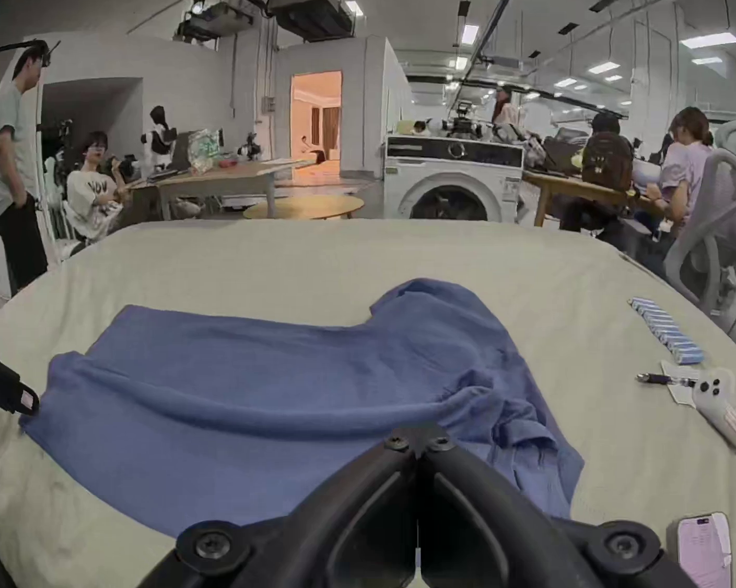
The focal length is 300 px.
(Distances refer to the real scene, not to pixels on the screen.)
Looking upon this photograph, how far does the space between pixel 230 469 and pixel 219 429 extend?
0.048 m

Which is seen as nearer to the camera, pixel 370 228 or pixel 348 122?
pixel 370 228

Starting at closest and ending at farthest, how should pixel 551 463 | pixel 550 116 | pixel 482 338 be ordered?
pixel 551 463 < pixel 482 338 < pixel 550 116

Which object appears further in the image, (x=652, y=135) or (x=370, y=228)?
(x=652, y=135)

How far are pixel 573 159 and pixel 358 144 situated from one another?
5.267 meters

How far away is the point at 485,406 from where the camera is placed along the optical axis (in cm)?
24.1

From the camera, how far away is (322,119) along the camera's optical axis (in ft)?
18.352

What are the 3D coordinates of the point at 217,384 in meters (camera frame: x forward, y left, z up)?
(0.311, 0.178, -0.102)

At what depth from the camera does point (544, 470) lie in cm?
18.9

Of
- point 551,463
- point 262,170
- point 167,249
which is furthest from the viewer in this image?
point 262,170

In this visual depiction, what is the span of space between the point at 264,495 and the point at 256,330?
0.782 ft

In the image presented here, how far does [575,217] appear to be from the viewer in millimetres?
1658

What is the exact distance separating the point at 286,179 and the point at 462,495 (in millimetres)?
6494

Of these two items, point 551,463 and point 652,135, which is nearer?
point 551,463

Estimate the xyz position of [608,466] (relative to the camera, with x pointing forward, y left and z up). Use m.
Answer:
(0.180, -0.215, -0.165)

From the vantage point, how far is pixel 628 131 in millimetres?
3804

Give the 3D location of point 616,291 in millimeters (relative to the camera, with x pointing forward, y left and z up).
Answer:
(474, -516, 5)

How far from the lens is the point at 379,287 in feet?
1.682

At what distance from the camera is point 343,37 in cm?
453.2

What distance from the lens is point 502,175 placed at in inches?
42.70

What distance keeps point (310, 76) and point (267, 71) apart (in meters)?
0.925

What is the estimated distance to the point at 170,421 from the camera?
258 mm

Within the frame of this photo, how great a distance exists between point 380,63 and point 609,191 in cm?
565.8
